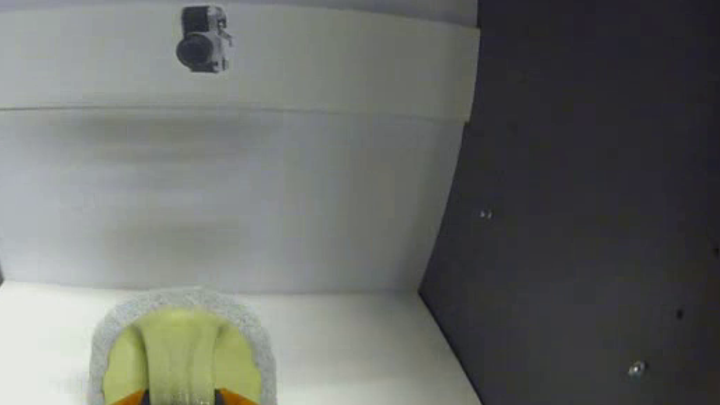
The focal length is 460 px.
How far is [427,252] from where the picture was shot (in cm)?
37.6

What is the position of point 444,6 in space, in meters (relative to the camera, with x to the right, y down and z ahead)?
(0.070, -0.150, 0.290)

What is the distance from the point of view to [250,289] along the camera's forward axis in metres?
0.34

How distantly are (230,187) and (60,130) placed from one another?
0.410ft

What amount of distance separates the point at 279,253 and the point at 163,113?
145 millimetres

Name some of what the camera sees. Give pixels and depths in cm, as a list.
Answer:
- white cabinet floor (381, 376): 29.1 cm

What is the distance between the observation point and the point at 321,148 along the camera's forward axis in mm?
308

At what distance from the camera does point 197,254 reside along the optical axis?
0.32m

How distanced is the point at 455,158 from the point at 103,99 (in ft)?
0.83

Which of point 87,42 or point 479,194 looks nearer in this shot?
point 87,42

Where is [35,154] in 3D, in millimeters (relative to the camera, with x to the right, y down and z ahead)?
(-213, -39, 248)

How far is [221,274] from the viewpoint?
33.2 centimetres

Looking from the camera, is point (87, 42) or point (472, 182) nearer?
point (87, 42)

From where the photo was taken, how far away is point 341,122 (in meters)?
0.30

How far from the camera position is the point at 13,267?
27.9 cm

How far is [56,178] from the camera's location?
26.0 centimetres

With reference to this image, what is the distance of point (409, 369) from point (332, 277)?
10.6 centimetres
